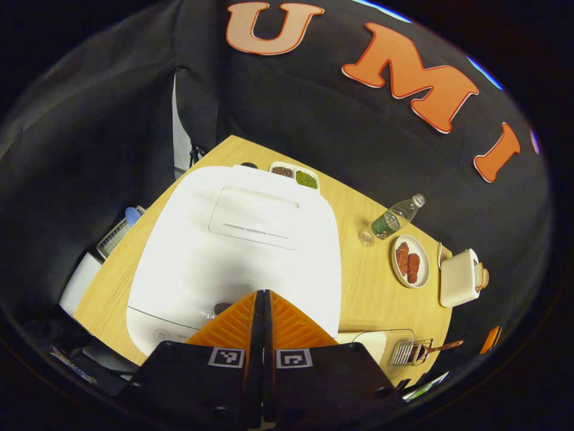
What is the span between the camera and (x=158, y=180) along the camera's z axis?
0.94m

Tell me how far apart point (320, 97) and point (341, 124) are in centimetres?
11.0

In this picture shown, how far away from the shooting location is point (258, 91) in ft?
1.72

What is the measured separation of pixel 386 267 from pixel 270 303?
0.48 metres

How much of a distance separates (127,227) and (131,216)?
0.366ft

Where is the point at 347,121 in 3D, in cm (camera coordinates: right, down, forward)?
(19.0, -31.5, 48.8)

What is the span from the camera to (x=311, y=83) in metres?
0.43

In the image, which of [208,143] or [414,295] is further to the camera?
[208,143]

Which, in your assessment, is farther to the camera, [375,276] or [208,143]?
[208,143]

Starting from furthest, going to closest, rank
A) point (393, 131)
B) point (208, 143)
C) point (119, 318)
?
point (208, 143)
point (393, 131)
point (119, 318)

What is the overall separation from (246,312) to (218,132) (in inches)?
37.40

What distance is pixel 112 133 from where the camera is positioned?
1.307ft

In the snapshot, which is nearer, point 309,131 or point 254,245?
point 254,245

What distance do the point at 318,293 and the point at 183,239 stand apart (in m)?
0.17

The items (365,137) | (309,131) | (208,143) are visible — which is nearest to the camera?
(365,137)

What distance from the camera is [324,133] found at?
0.56 metres

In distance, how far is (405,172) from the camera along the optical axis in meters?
0.52

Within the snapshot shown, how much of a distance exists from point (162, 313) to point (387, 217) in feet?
1.56

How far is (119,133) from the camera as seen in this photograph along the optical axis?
1.428ft

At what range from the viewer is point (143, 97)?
434 millimetres

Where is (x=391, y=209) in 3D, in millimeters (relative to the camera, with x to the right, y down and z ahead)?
(259, -18, 423)

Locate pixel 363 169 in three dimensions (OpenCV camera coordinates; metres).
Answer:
(0.262, -0.173, 0.597)

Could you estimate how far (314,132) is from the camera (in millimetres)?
571
